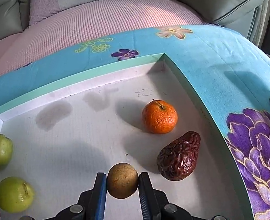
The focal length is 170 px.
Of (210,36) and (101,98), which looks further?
(210,36)

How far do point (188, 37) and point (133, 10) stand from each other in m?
0.217

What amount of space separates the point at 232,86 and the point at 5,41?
997mm

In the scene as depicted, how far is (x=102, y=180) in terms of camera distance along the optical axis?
104 millimetres

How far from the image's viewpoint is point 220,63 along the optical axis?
0.252 meters

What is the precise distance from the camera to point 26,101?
0.217 metres

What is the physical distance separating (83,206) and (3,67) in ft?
1.726

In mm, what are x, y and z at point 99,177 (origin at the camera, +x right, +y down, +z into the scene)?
(-25, 46, 107)

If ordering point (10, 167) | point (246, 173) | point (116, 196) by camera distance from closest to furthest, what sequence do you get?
point (116, 196)
point (246, 173)
point (10, 167)

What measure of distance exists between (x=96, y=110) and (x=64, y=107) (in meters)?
0.050

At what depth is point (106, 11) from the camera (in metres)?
0.455

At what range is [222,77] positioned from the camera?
0.751ft

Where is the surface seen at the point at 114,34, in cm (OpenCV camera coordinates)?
(-4.3, -17.3, 34.9)

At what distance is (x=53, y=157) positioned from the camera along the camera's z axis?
17.1 cm

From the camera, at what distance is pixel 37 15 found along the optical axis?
1.837ft

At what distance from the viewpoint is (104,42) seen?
33.0cm

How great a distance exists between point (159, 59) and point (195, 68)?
0.203 feet

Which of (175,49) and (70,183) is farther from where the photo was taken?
(175,49)

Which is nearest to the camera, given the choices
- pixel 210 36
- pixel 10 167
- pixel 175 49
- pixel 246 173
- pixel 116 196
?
pixel 116 196

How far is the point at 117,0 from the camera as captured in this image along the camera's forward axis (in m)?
0.535

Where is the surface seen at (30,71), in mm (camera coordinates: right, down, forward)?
(-223, -94, 306)

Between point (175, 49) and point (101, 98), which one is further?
point (175, 49)

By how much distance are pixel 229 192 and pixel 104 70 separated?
0.700ft
